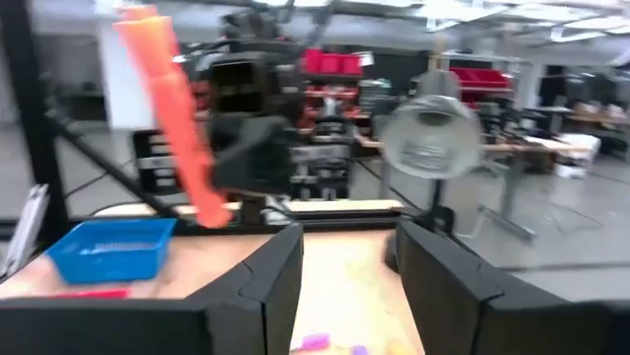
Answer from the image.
camera-to-surface at (374, 252) distance (cm): 59.1
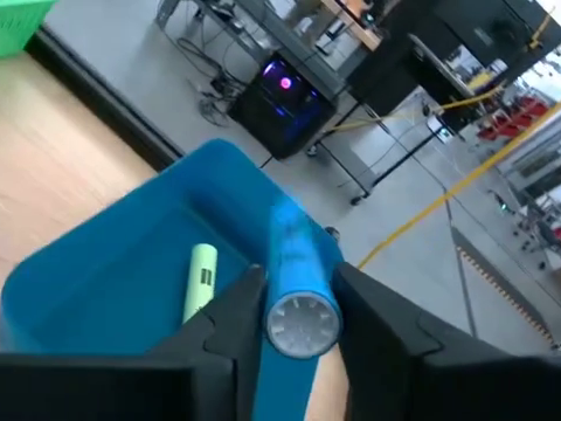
camera-to-surface at (279, 308) distance (cm): 8.2
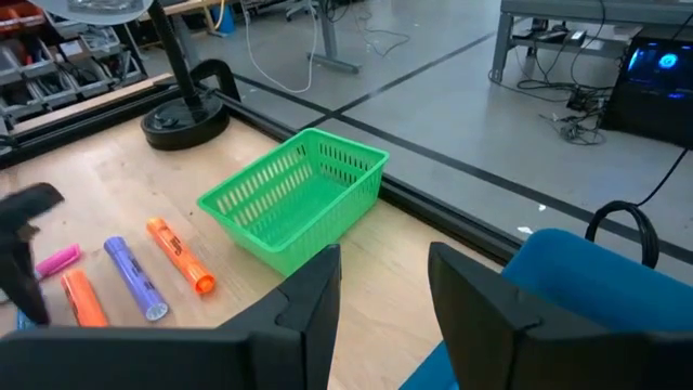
camera-to-surface at (524, 216) distance (cm): 145.1
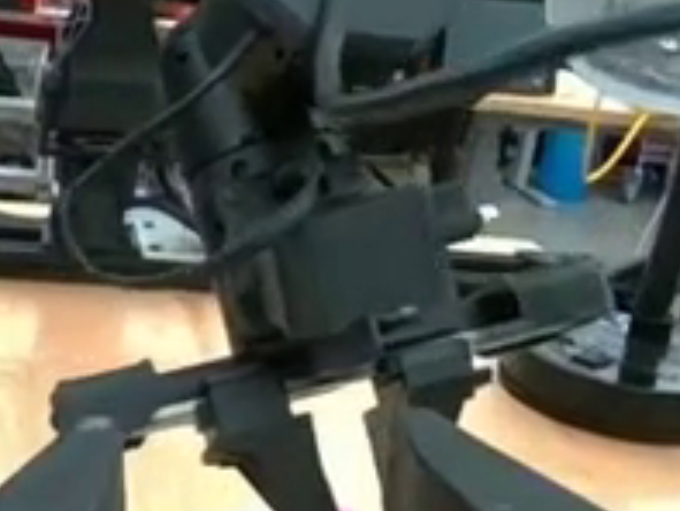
camera-to-surface at (101, 357) distance (cm): 60.8
